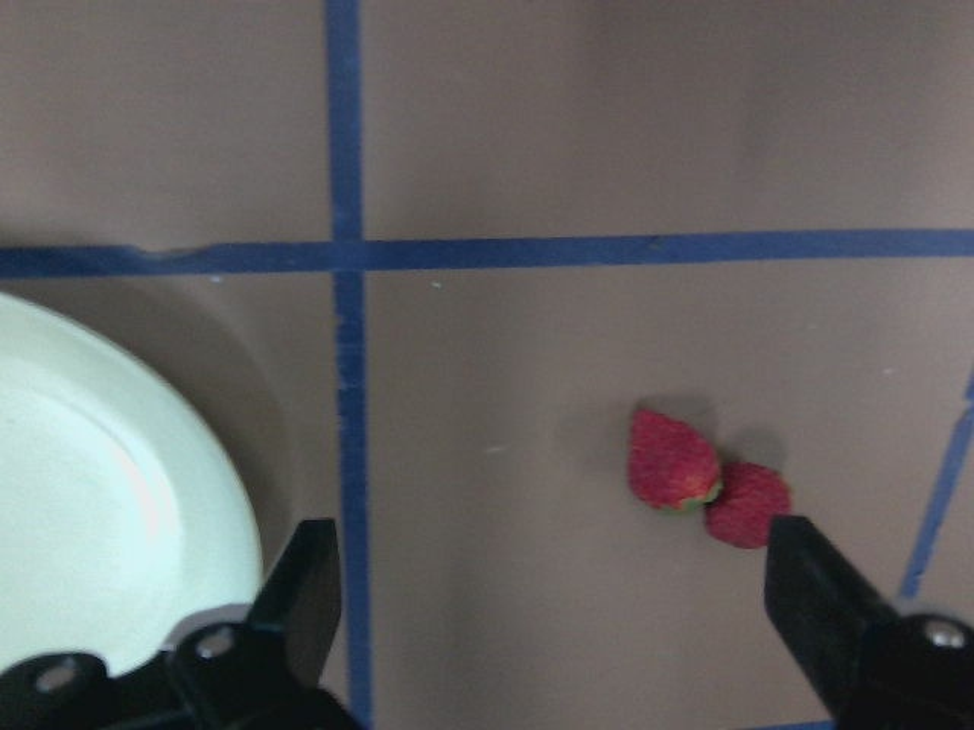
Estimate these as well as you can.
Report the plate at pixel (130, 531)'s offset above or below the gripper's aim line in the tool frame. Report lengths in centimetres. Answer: down: 3.0
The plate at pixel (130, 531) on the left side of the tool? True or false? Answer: true
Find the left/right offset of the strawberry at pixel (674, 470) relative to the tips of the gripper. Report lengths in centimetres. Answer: right: 4.8
